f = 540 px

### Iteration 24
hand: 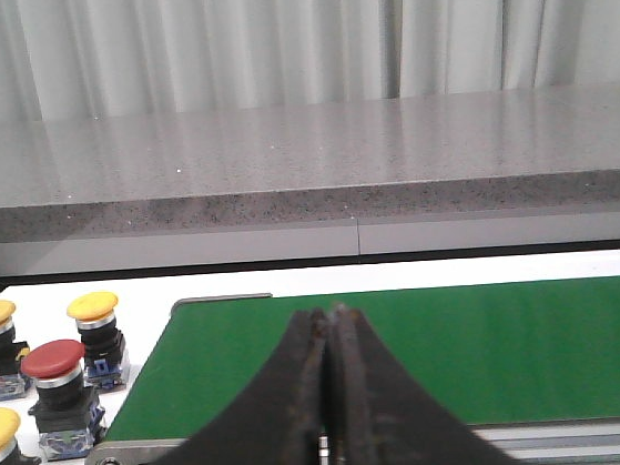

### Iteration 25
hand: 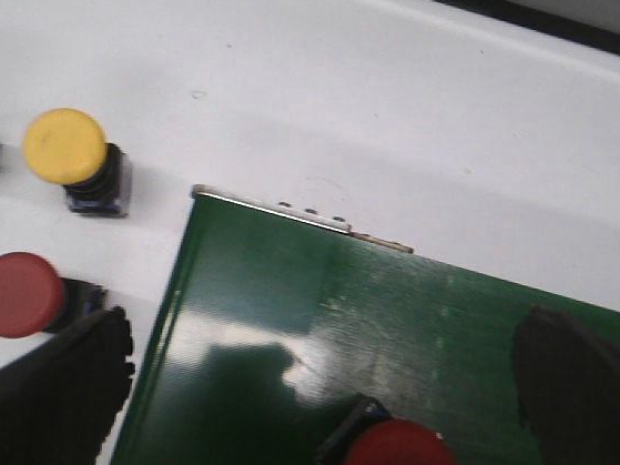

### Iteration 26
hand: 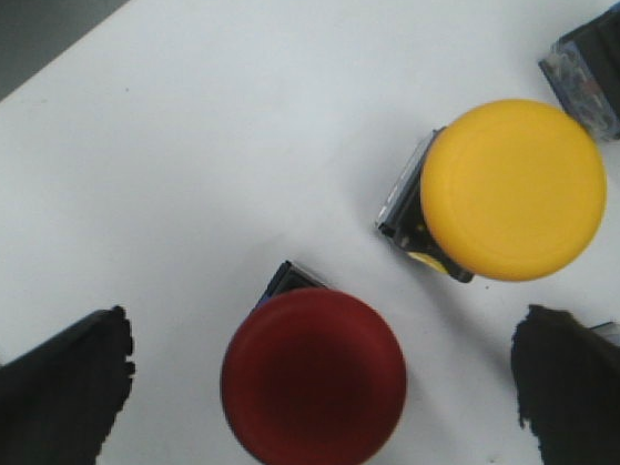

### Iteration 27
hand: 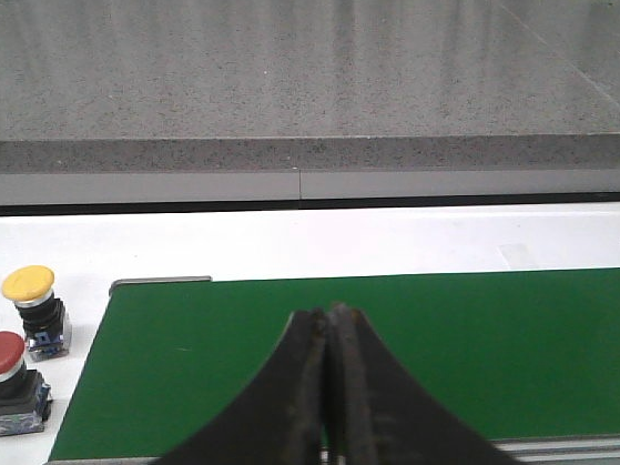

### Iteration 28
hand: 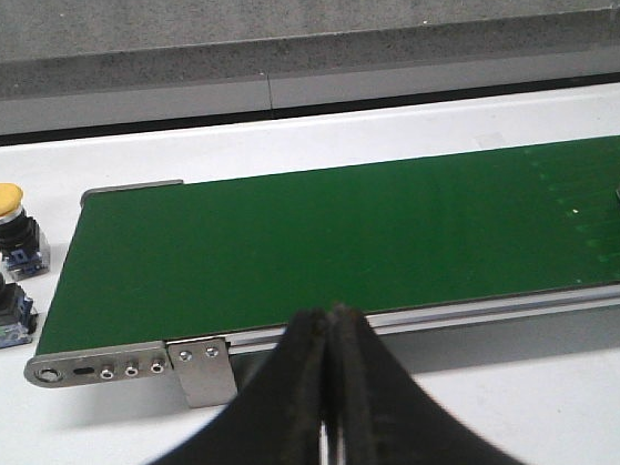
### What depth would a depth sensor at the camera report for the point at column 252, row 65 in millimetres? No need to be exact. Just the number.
572

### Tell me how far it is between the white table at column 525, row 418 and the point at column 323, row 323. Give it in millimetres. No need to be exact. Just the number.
288

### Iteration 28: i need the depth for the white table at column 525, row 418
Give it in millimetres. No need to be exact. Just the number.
344

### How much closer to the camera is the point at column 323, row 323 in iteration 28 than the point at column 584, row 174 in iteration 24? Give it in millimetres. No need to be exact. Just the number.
468

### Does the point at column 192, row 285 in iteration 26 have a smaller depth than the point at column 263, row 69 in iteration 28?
Yes

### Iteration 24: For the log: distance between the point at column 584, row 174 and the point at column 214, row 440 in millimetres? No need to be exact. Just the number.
602

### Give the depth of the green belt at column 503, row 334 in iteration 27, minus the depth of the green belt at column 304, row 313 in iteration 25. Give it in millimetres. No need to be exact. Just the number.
132

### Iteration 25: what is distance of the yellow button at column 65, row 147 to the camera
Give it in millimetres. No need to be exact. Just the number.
259

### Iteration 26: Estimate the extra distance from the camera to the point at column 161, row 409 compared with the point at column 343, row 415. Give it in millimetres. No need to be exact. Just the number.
75

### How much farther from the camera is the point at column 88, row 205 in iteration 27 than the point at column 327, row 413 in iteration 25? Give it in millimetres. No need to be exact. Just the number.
384

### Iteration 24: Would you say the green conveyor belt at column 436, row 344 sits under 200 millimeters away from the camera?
No

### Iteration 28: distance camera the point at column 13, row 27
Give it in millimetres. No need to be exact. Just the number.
604

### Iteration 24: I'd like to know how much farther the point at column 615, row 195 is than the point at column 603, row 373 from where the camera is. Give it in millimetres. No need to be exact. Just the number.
277

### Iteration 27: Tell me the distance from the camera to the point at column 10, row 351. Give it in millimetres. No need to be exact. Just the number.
376

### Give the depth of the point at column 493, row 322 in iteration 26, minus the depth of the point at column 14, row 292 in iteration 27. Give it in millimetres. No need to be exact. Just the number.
-238

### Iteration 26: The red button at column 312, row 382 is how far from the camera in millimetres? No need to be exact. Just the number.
110

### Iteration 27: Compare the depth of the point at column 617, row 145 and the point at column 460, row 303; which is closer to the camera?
point at column 460, row 303

